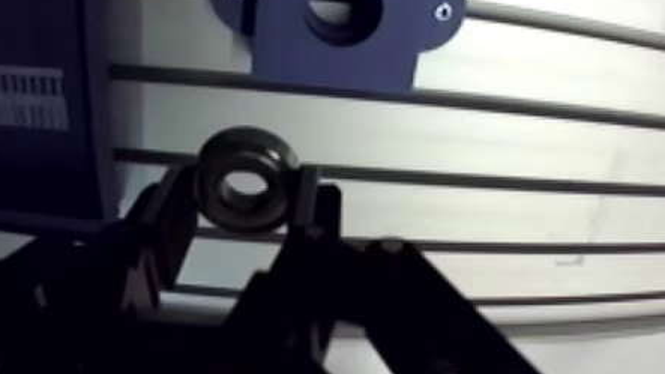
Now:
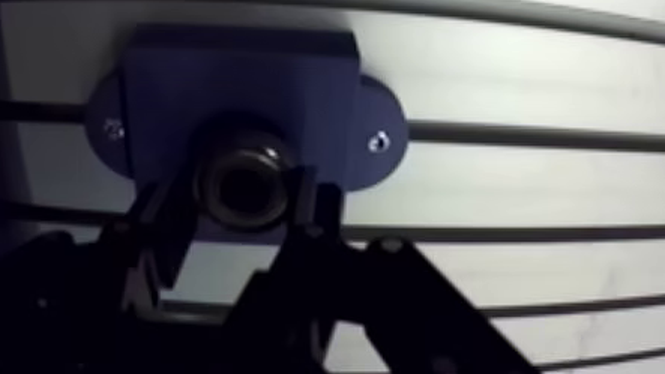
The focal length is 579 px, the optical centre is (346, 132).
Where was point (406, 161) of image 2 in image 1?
[461, 31]
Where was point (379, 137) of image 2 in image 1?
[443, 7]
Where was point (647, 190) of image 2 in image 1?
[644, 80]
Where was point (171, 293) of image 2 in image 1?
hidden
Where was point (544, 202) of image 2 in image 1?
[563, 80]
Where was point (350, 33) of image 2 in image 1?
out of view
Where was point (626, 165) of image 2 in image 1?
[627, 56]
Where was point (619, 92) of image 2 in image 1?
out of view
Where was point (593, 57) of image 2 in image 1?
out of view
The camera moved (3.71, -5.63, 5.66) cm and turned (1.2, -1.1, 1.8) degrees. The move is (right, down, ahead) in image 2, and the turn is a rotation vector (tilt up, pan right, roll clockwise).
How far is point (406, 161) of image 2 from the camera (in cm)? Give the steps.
In image 1: (461, 31)
Lens distortion: small
With the camera's turn undone = (461, 31) rotated by (-1.2, 1.1, -1.8) degrees = (469, 39)
Disparity in y = 39 − 161 = -122 px
Pixels from centre = 39 − 132 = -93 px
Depth = (focal length × move down − pixels from centre × move ahead) / disparity = (579 × (-5.63) − (-93) × 5.66) / (-122) = (-3259.77 − (-526.38)) / (-122) = -2733.39 / (-122) = 22.4 cm
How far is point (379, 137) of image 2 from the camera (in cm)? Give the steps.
In image 1: (443, 7)
Lens distortion: small
With the camera's turn undone = (443, 7) rotated by (-1.2, 1.1, -1.8) degrees = (450, 16)
Disparity in y = 16 − 137 = -121 px
Pixels from centre = 16 − 132 = -116 px
Depth = (focal length × move down − pixels from centre × move ahead) / disparity = (579 × (-5.63) − (-116) × 5.66) / (-121) = (-3259.77 − (-656.56)) / (-121) = -2603.21 / (-121) = 21.5 cm
